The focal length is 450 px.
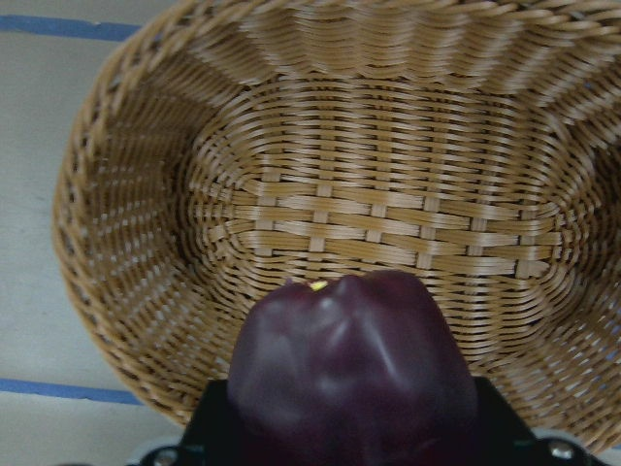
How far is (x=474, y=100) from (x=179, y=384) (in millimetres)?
233

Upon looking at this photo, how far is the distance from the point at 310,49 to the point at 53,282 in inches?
8.70

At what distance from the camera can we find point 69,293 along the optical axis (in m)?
0.23

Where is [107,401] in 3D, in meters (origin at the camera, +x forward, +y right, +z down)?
(0.315, -0.144, 0.118)

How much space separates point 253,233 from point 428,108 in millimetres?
129

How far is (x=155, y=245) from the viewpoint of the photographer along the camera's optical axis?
0.27 m

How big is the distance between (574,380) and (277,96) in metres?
0.24

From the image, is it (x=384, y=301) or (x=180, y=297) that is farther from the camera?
(x=180, y=297)

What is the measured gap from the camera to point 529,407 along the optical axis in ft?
0.87

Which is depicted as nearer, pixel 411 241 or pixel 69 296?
pixel 69 296

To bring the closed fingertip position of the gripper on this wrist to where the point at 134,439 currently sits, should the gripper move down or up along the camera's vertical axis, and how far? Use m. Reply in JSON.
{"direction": "down", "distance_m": 0.090}

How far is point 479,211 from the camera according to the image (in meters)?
0.28

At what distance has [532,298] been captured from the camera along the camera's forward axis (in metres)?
0.28

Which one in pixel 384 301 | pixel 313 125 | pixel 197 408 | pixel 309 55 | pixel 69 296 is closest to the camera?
pixel 197 408

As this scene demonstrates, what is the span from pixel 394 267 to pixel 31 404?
10.67 inches

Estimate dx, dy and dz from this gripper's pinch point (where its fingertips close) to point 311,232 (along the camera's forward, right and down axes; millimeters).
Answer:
(119, -12, -58)

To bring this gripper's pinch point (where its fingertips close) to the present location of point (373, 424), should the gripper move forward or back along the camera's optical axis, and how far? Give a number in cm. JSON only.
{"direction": "back", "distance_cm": 1.9}

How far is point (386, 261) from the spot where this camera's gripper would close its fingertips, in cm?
13.2

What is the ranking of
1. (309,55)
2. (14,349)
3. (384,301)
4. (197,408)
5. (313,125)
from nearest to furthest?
(197,408) → (384,301) → (309,55) → (313,125) → (14,349)

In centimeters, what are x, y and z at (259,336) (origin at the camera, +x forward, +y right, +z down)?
(15.7, -1.8, 3.6)

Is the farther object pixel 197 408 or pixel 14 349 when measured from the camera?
pixel 14 349

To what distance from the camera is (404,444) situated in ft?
0.46

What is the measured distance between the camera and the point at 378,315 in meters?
0.15

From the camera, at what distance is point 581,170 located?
27.4 cm

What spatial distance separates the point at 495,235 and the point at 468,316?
0.05m

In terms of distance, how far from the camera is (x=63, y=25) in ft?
0.86

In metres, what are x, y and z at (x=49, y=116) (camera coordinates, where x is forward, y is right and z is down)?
(0.274, -0.160, -0.071)
